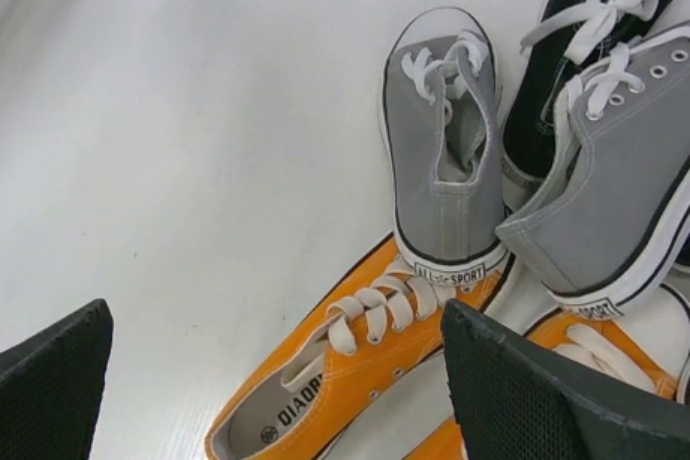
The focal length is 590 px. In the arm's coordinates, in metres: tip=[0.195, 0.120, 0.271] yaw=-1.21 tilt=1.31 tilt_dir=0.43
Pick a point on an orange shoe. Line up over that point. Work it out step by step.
Orange shoe: at (370, 330)
Where the gripper would land: (372, 428)
Gap right in the picture ≈ 0.009 m
Gap up in the picture ≈ 0.048 m
Picture right, in the arm's axes = (cos(yaw), sin(yaw)) = (cos(-1.21), sin(-1.21)) = (0.353, -0.936)
Picture up, in the arm's axes = (-sin(yaw), cos(yaw)) = (0.936, 0.353)
Move = gap right × picture right + gap up × picture up = 0.009 × (0.353, -0.936) + 0.048 × (0.936, 0.353) = (0.048, 0.009) m
New position = tip + move = (0.195, 0.120) + (0.048, 0.009) = (0.243, 0.129) m
Distance to move = √(0.048² + 0.009²) = 0.049 m
Lined up to begin with (within 0.02 m)? 0.049 ≥ 0.02, so no
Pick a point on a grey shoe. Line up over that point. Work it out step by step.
Grey shoe: at (440, 86)
Where the gripper would land: (372, 428)
Gap right in the picture ≈ 0.064 m
Gap up in the picture ≈ 0.187 m
Picture right, in the arm's axes = (cos(yaw), sin(yaw)) = (cos(-1.21), sin(-1.21)) = (0.353, -0.936)
Picture up, in the arm's axes = (-sin(yaw), cos(yaw)) = (0.936, 0.353)
Move = gap right × picture right + gap up × picture up = 0.064 × (0.353, -0.936) + 0.187 × (0.936, 0.353) = (0.198, 0.006) m
New position = tip + move = (0.195, 0.120) + (0.198, 0.006) = (0.393, 0.126) m
Distance to move = √(0.198² + 0.006²) = 0.198 m
Lined up to begin with (within 0.02 m)? 0.198 ≥ 0.02, so no
